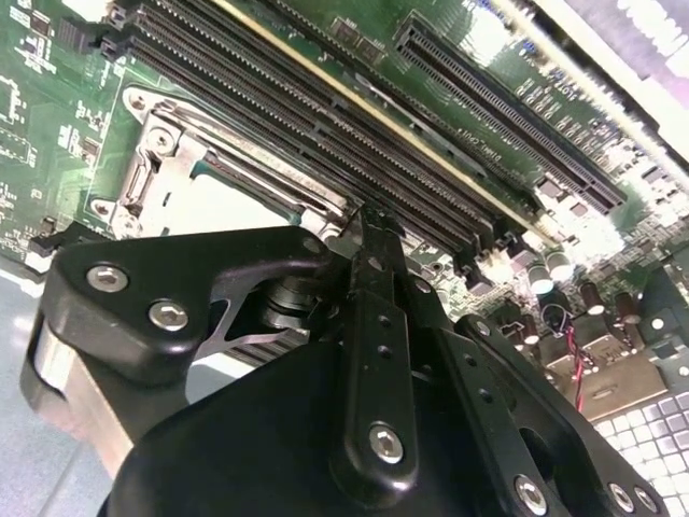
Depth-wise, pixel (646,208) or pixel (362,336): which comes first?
pixel (362,336)
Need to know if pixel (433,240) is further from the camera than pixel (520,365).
yes
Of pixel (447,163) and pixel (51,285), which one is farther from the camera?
pixel (447,163)
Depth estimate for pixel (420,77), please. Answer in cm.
12.7 cm
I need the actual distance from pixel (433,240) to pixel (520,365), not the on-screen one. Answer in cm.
6.5 cm
